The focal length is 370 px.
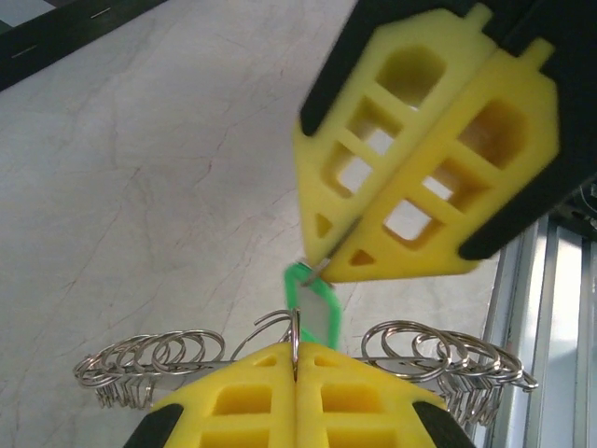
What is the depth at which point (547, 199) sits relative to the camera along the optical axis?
6.3cm

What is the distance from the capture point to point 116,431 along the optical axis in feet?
0.63

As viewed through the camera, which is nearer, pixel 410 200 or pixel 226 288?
pixel 410 200

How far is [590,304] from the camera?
0.907 feet

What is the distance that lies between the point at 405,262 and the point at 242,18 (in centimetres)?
41.1

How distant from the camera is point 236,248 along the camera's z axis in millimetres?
258

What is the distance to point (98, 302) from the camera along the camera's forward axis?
0.23 meters

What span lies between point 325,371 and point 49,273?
22.4 centimetres

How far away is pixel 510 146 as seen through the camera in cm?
6.7

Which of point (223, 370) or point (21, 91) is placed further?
point (21, 91)

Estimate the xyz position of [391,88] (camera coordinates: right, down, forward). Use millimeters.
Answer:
(20, -28, 75)

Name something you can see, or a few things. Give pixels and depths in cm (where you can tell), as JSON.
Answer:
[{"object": "mint-green key", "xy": [312, 303], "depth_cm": 10.5}, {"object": "keyring", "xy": [149, 359]}]

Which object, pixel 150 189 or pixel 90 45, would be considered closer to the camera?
pixel 150 189

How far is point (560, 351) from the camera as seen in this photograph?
25.3 centimetres

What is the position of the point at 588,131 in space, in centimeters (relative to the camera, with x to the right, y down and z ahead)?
(4.7, -1.5, 5.8)

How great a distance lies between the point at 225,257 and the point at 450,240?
7.76 inches

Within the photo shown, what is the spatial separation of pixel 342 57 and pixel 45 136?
11.67 inches

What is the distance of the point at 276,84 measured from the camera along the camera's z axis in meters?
0.35
